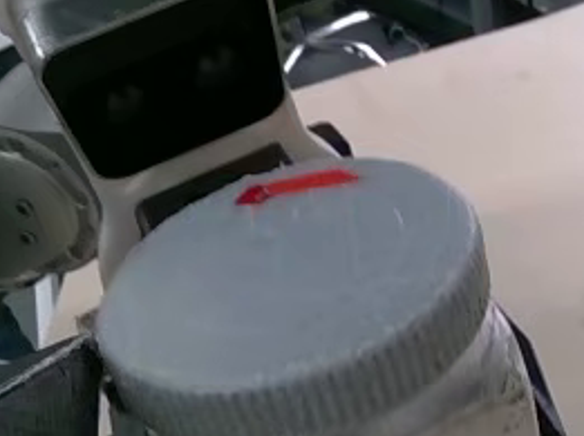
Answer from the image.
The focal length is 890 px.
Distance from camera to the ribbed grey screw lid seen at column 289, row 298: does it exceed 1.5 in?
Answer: Yes
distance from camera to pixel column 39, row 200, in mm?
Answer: It's roughly 270 mm from the lens.
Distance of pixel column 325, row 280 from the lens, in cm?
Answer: Roughly 9.8 cm from the viewpoint.
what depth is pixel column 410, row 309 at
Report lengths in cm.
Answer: Depth: 8.9 cm.
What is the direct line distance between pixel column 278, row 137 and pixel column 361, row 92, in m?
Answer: It comes to 0.417 m.
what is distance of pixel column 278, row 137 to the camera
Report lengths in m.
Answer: The camera is 0.171 m from pixel column 278, row 137.
